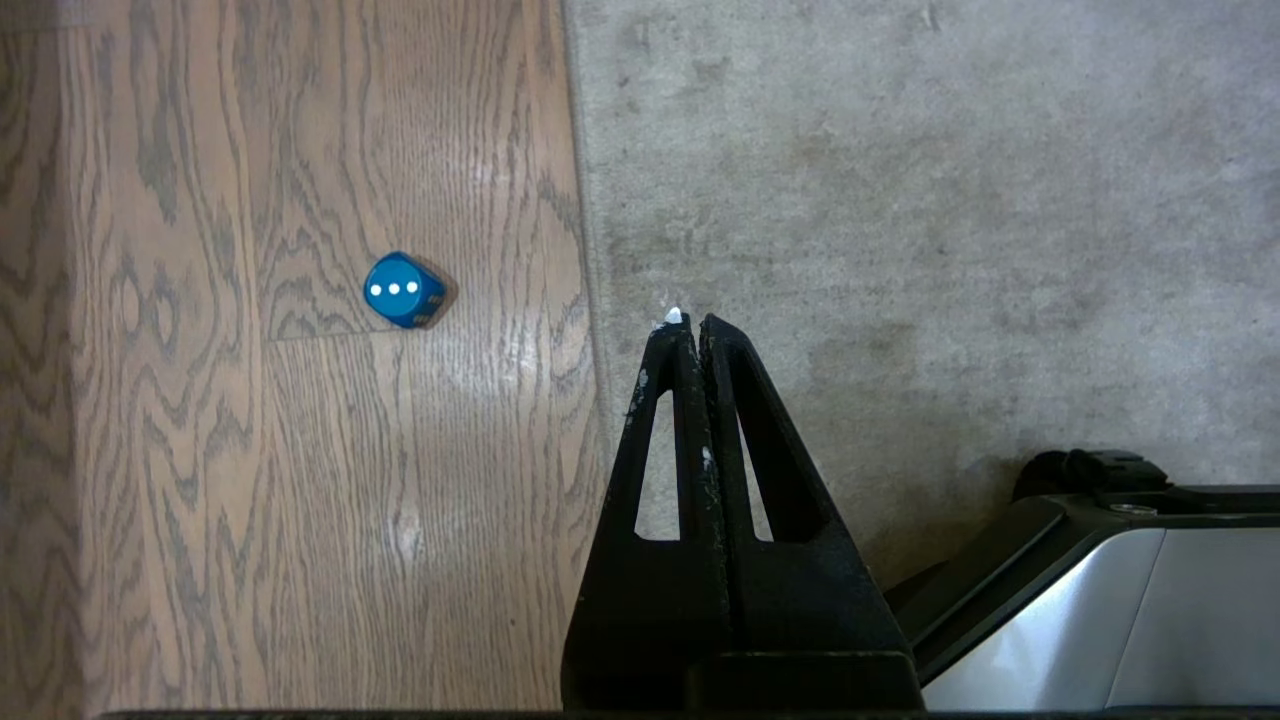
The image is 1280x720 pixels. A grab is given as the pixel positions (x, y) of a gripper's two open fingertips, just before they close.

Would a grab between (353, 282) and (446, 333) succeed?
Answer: Yes

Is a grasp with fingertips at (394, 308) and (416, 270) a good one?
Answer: No

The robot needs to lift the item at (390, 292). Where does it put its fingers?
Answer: [[399, 332], [419, 253]]

